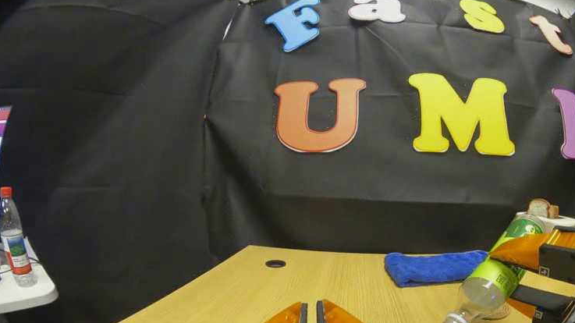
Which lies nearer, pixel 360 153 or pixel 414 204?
pixel 414 204

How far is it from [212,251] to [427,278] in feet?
2.54

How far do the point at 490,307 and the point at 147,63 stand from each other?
1096 mm

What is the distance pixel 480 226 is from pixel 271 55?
41.47 inches

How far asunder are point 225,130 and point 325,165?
40.9cm

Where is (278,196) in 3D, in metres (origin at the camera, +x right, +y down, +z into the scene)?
(-0.029, 0.130, 0.817)

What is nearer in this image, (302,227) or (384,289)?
(384,289)

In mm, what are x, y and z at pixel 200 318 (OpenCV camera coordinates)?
(-149, 276, 307)

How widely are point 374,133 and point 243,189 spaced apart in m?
0.50

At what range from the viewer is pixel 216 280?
18.77 inches

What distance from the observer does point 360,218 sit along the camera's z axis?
27.79 inches

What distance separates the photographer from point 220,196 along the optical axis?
91.3 cm

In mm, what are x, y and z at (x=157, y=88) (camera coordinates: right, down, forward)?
(-472, -319, 794)

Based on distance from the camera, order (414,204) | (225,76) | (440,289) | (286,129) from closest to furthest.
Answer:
(440,289)
(414,204)
(286,129)
(225,76)

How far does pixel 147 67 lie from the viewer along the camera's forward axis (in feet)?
2.48

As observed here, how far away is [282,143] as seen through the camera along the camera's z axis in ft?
2.81

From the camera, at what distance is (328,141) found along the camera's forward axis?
79.7 cm

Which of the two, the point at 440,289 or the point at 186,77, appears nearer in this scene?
the point at 440,289

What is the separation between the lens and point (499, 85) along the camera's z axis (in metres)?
0.57

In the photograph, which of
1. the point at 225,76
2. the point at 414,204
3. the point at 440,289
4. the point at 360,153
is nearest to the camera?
the point at 440,289

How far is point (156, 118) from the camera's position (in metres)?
0.79

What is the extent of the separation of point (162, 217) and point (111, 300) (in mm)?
393

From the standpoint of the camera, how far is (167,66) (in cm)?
82.1
